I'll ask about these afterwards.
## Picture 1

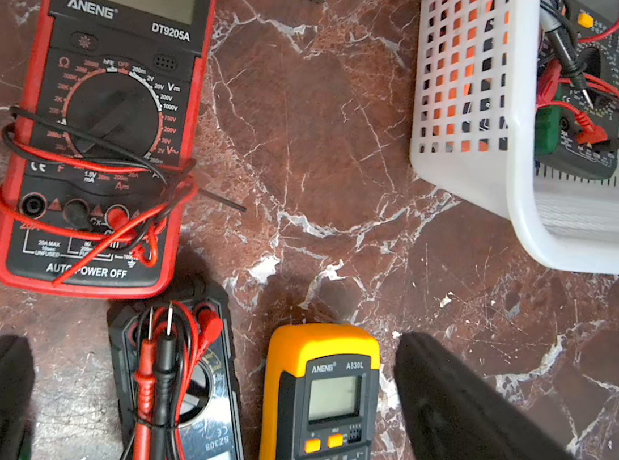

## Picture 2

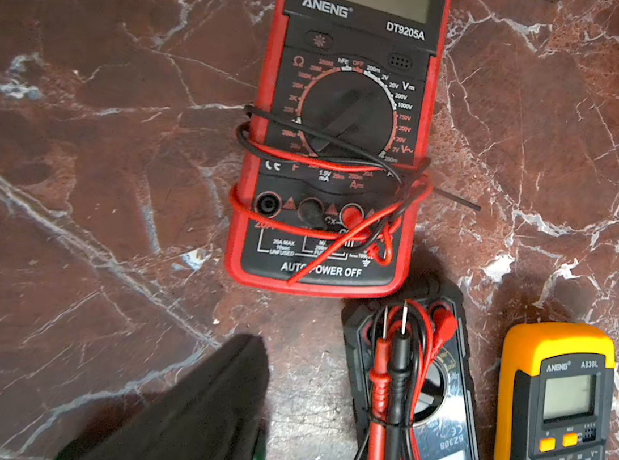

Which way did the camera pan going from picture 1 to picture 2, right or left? left
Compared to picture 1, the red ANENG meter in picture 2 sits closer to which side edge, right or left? right
